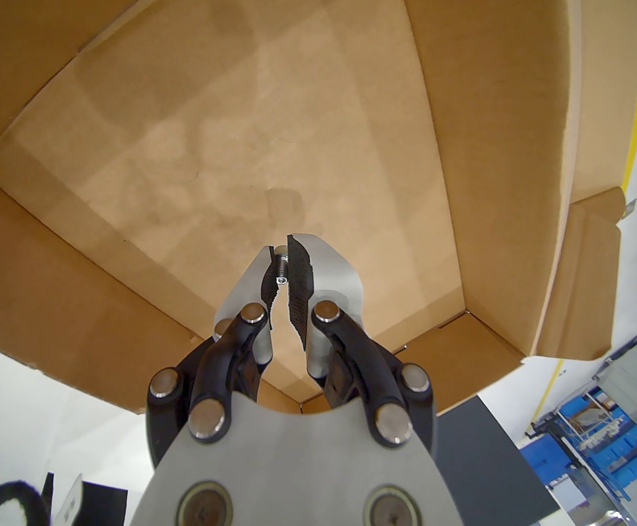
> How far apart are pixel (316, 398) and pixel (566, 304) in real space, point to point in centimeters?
About 23.4 cm.
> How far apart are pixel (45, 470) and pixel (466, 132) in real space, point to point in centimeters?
About 49.6 cm.
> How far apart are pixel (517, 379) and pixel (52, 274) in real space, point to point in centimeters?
About 366.1 cm.
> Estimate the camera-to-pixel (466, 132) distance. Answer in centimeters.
About 12.3 cm.
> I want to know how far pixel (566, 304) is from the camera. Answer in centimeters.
About 17.7 cm.
